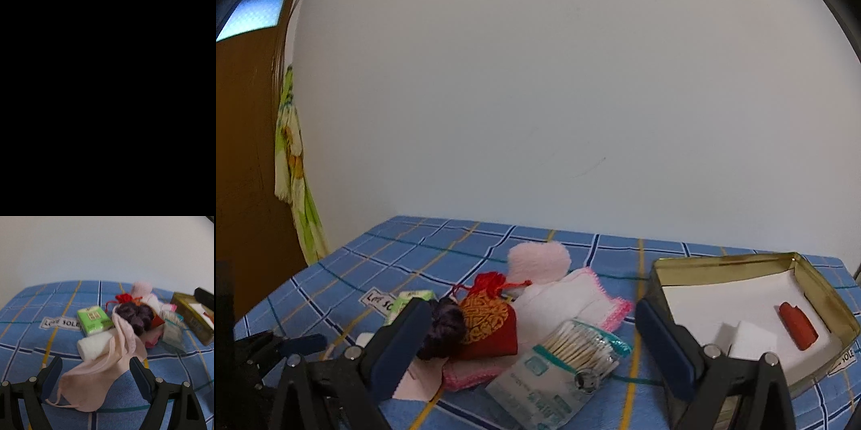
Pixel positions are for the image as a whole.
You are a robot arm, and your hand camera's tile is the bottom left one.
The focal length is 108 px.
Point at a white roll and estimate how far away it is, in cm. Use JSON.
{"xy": [92, 346], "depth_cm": 14.4}
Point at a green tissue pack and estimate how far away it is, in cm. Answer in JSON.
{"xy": [94, 320], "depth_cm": 18.5}
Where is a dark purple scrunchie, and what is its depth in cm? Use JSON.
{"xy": [135, 316], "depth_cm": 15.3}
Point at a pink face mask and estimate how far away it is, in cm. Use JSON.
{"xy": [92, 379], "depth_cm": 13.1}
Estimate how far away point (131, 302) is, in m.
0.172
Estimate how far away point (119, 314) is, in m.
0.162
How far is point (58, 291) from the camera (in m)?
0.341
